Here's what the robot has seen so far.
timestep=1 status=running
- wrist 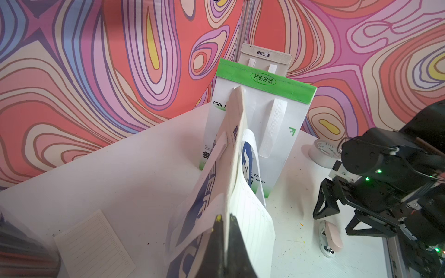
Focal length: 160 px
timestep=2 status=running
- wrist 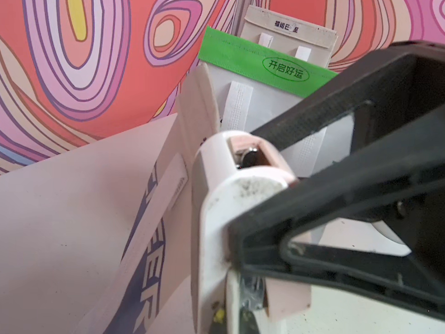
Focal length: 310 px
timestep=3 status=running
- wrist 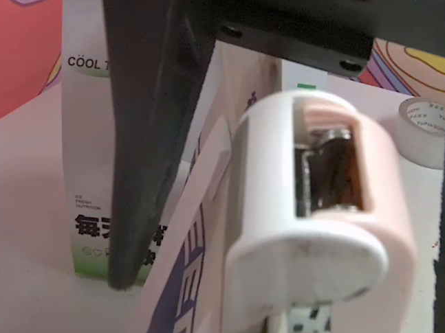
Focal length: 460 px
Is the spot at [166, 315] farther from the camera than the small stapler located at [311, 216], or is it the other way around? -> The spot at [166, 315]
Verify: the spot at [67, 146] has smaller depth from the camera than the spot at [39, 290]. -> Yes
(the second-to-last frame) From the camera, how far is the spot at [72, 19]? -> 47.8 centimetres
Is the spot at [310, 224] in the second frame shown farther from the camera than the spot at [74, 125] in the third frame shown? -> No
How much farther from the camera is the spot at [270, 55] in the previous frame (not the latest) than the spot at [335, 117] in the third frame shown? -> 22.0 centimetres
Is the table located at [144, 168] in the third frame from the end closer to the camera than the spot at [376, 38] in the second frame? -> Yes
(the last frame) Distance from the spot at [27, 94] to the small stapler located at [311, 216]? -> 67.4 centimetres
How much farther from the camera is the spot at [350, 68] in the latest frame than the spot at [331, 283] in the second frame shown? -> 4.0 centimetres
